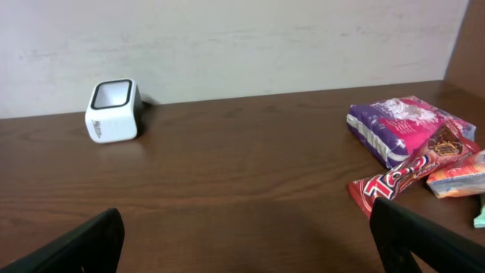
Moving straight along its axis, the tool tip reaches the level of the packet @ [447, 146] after 0.200 m.
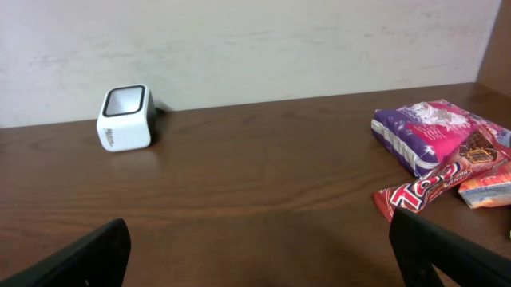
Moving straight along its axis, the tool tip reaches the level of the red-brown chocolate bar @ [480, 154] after 0.195 m.
